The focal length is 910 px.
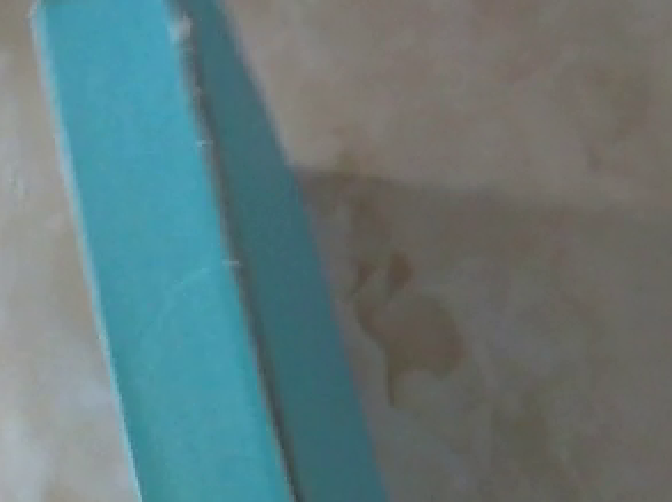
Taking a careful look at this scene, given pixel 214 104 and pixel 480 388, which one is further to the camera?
pixel 480 388

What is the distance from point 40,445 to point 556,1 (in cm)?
21.0

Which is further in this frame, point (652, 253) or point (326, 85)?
point (326, 85)

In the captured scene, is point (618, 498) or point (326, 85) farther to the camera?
point (326, 85)

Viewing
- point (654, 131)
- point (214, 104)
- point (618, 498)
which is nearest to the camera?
point (214, 104)

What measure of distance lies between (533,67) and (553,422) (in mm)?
111

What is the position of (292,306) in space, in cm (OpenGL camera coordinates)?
(-0.8, -1.1, -18.2)

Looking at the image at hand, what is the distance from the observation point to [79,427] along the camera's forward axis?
271 mm

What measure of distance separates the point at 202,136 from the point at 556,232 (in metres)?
0.154

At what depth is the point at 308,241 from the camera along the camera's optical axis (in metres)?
0.264

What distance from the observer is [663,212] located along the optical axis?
0.269 meters

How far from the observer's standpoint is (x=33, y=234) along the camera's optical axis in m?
0.286

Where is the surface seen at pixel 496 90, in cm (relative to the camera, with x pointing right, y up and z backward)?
(5.1, 5.0, -28.3)

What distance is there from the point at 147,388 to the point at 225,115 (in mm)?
51

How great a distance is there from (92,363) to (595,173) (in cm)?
16.3

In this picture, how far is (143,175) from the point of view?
14.6 cm

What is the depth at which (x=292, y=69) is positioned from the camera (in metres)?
0.290

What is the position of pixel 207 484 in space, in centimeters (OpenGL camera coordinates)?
(-1.9, -3.5, -13.4)

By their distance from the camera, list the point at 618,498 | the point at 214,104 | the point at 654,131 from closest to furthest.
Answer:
the point at 214,104 < the point at 618,498 < the point at 654,131

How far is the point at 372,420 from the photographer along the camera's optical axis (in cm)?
26.3

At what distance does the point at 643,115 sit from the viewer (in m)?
0.276

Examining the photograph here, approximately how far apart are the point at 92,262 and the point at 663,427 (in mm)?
180

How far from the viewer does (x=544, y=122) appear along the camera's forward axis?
27.9 centimetres
